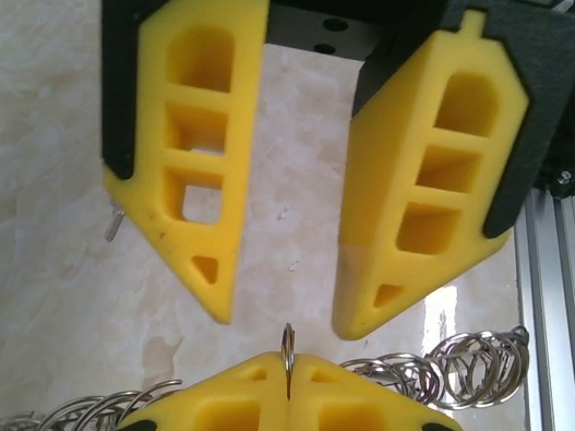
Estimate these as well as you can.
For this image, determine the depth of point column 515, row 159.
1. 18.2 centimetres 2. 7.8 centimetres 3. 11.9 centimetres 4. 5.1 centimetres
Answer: 2
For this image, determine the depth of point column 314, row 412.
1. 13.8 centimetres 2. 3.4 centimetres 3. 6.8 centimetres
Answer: 3
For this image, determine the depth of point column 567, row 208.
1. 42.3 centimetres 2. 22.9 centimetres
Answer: 1
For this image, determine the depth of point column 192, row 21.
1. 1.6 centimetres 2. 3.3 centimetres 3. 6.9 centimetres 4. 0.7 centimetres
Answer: 3
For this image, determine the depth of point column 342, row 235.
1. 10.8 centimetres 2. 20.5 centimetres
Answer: 1
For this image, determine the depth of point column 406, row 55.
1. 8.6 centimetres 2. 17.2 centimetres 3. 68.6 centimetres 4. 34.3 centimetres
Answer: 1
